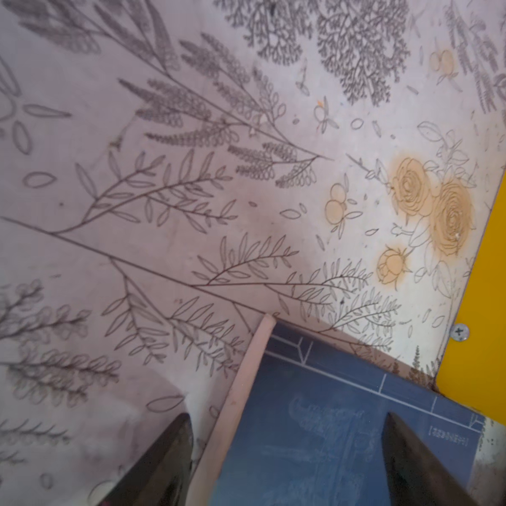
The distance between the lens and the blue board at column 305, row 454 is 4.3 inches.
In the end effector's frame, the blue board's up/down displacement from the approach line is 0.9 inches down.
